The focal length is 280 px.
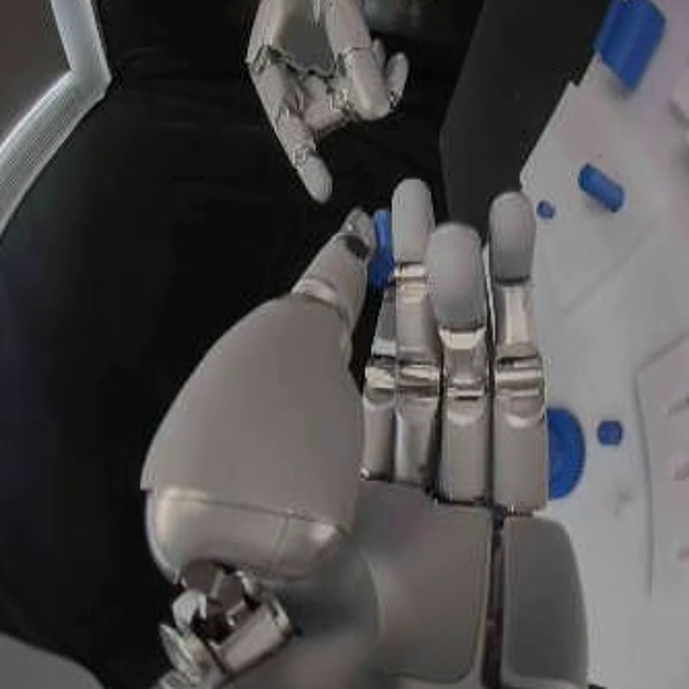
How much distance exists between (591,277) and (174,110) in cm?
153.6

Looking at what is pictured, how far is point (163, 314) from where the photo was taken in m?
0.696

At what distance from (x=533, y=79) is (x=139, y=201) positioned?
3.901 feet

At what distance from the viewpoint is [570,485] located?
0.169 meters

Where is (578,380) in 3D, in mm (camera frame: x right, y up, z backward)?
(192, -27, -186)

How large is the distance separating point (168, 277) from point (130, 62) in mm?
1323

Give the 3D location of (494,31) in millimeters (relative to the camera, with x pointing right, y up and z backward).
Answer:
(283, 459, -352)

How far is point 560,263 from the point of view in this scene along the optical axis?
21.1 cm

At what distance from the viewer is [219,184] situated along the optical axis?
89.8 centimetres

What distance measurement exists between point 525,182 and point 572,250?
10.9 centimetres

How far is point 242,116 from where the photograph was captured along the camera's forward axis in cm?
100.2

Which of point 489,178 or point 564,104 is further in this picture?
point 489,178

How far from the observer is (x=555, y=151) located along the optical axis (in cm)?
20.6

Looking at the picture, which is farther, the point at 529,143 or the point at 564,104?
the point at 529,143

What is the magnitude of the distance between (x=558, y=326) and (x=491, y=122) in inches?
12.88

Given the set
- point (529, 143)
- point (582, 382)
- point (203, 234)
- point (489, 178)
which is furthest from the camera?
point (203, 234)

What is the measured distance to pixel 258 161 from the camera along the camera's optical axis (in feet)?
3.079

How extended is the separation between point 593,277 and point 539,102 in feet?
0.704

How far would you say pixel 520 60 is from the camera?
0.279 metres

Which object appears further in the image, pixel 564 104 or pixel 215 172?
pixel 215 172

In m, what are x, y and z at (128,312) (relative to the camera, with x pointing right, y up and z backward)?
(-0.631, 0.065, -0.686)

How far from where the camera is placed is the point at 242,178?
912 millimetres

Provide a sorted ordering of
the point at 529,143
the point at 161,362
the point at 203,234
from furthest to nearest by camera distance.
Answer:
the point at 203,234, the point at 161,362, the point at 529,143
